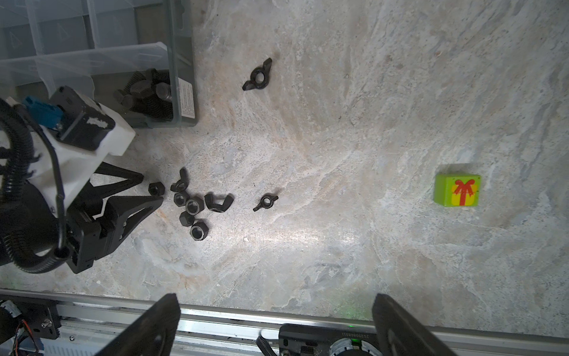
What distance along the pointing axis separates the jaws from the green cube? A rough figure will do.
0.12 m
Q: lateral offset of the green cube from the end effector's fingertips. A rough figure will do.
Right by 0.18 m
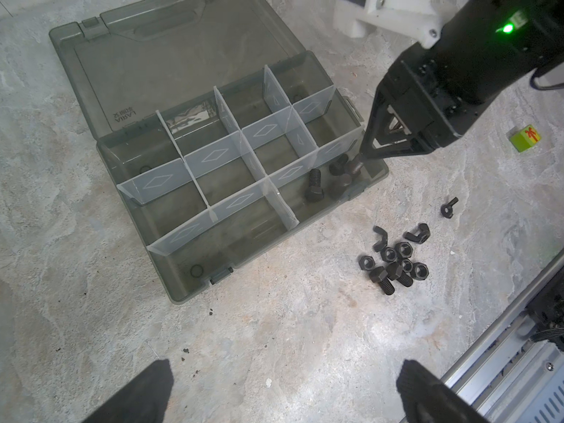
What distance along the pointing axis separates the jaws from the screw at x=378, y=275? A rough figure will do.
0.19 m
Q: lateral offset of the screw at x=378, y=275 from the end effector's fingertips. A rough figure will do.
Right by 0.12 m
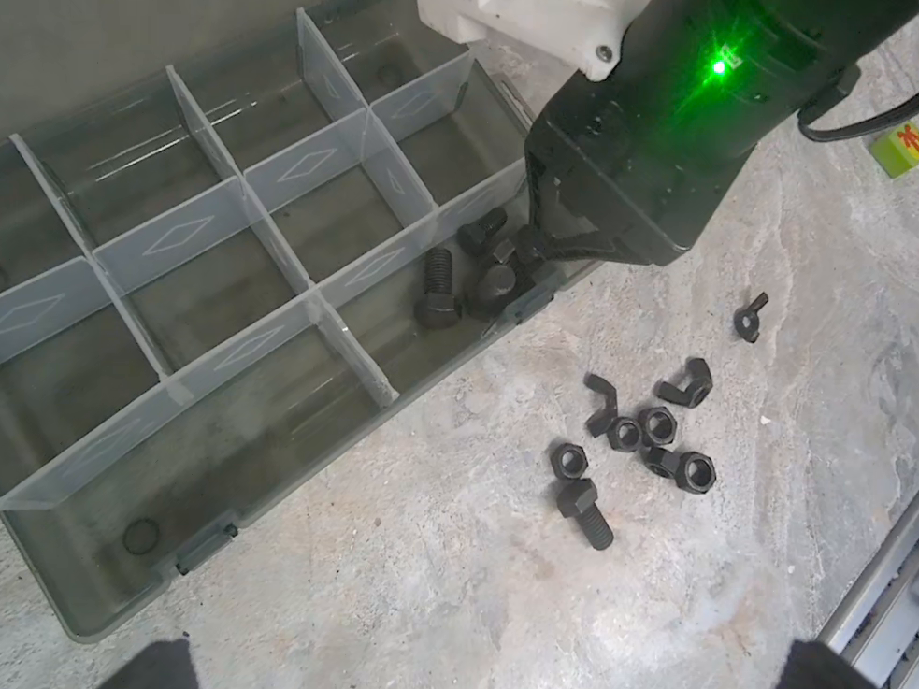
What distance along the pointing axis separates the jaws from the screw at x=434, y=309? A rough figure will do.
0.24 m
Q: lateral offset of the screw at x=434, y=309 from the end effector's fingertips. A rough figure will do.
Left by 0.03 m
